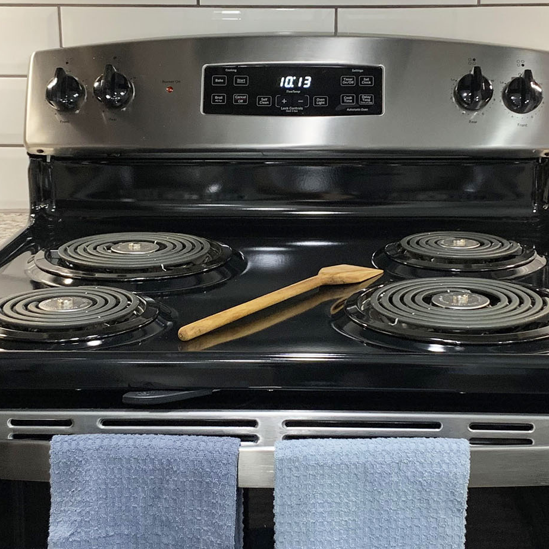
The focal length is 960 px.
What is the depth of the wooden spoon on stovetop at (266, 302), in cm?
106.5
